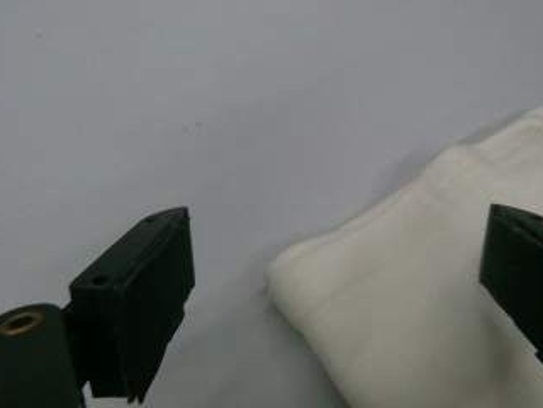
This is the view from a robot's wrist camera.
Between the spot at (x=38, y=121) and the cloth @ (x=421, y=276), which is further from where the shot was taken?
The spot at (x=38, y=121) is deeper.
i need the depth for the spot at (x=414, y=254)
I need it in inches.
Depth: 4.5 inches.
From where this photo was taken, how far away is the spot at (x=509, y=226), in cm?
Looks like 7.9 centimeters.
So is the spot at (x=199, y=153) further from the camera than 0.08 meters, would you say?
yes
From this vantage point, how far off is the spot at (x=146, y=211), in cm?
Depth: 14.7 centimeters.
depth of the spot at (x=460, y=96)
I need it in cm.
About 17.0 centimeters from the camera.
